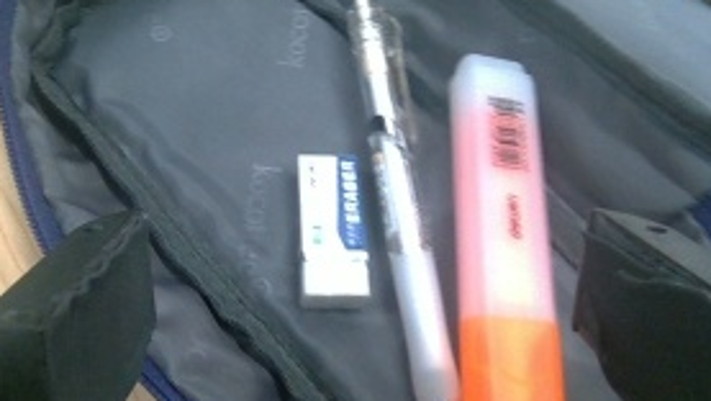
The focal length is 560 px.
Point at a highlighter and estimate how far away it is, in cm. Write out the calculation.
Pixel: (506, 273)
Endpoints: (457, 279), (552, 272)
Apparent size = √((552 - 457)² + (279 - 272)²) = 95 px
Physical size ≈ 2.4 cm
Depth = focal length × physical size / apparent size = 560 × 2.4 / 95 = 14.1 cm
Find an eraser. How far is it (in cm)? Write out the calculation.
Pixel: (332, 232)
Endpoints: (301, 230), (363, 228)
Apparent size = √((363 - 301)² + (230 - 228)²) = 62 px
Physical size ≈ 1.7 cm
Depth = focal length × physical size / apparent size = 560 × 1.7 / 62 = 15.4 cm
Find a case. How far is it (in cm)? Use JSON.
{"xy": [157, 65], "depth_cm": 17.9}
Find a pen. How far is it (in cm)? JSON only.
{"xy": [401, 201], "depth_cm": 15.9}
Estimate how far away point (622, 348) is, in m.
0.08
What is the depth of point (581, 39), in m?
0.16
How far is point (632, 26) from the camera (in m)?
0.17
